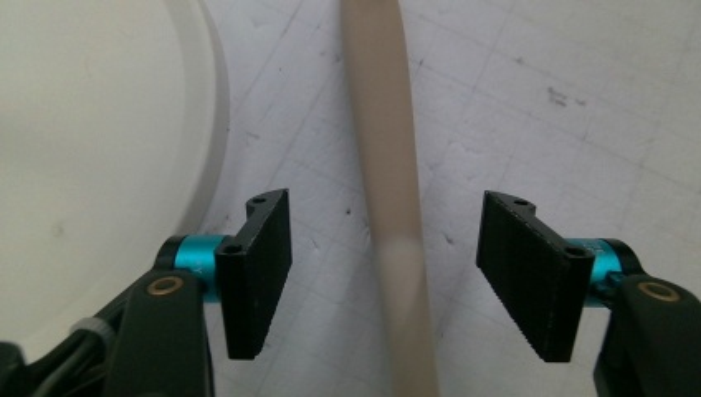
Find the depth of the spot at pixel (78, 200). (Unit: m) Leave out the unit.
0.127
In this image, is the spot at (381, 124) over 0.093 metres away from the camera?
Yep
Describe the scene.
Two black gripper jaws with blue-green metallic parts are open above a scuffed white surface marked with faint lines. A long, narrow beige object runs between them from the top of the view to the bottom. Part of a large, pale, round-edged object is visible on the left.
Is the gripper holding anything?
No, its jaws are open and not holding anything.
